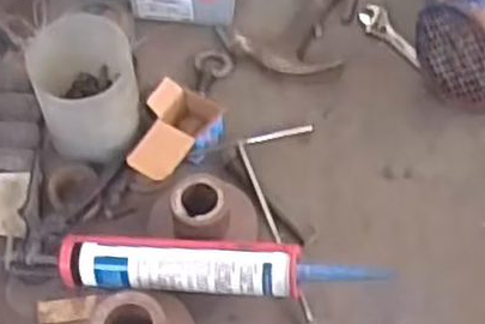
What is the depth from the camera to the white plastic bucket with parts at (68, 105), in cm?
96.3
